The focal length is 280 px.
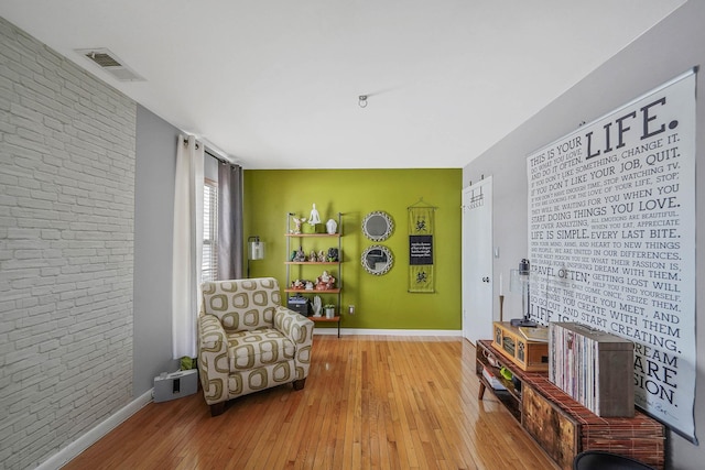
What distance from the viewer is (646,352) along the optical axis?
1.42 m

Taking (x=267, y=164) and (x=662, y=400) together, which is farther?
(x=267, y=164)

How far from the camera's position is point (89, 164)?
75.0 inches

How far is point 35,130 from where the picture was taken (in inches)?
62.4

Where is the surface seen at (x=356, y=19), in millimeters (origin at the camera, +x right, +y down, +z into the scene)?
(19, -1069, 1390)

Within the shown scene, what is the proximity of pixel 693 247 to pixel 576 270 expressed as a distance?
0.67 metres

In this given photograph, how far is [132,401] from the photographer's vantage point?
7.30ft

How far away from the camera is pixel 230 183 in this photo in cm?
374

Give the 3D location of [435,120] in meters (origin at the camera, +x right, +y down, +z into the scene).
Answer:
(0.76, -1.04, 2.56)

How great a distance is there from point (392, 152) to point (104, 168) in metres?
2.75

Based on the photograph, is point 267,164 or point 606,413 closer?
point 606,413

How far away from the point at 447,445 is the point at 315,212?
3.02 m

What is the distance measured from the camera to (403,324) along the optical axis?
414 cm

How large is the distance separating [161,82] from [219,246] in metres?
2.04

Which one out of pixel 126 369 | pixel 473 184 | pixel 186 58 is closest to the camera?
pixel 186 58

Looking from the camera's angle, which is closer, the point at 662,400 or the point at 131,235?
the point at 662,400

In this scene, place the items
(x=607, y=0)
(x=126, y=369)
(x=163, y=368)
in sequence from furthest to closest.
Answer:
(x=163, y=368) → (x=126, y=369) → (x=607, y=0)

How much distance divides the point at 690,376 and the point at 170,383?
3331 mm

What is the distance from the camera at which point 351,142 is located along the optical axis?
3.11 metres

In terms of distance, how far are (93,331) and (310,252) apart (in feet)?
8.44

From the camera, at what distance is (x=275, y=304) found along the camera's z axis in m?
3.07

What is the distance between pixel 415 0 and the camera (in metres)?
1.29

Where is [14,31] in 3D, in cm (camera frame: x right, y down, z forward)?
(-178, -108, 148)
